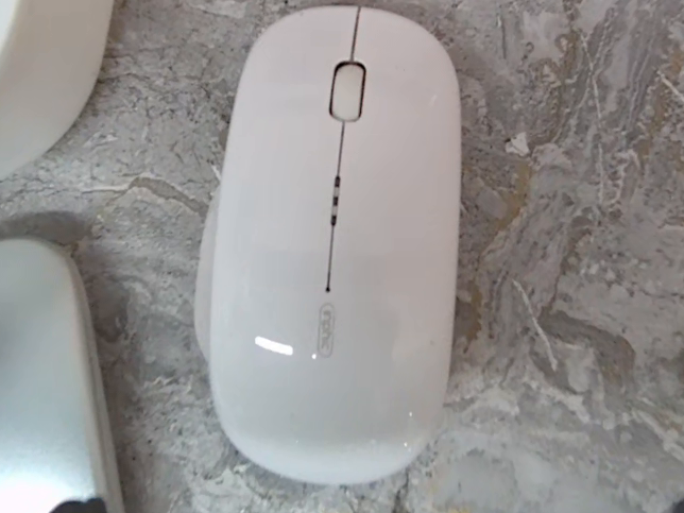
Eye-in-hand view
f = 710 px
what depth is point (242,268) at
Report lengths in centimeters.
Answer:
Maybe 16.9 cm.
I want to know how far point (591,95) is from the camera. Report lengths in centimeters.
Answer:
Estimated at 18.6 cm.
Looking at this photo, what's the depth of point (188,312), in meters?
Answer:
Close to 0.202 m.
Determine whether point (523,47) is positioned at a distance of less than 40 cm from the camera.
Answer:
Yep.
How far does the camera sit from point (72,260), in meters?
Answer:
Somewhere near 0.195 m.
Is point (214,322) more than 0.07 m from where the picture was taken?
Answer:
Yep.
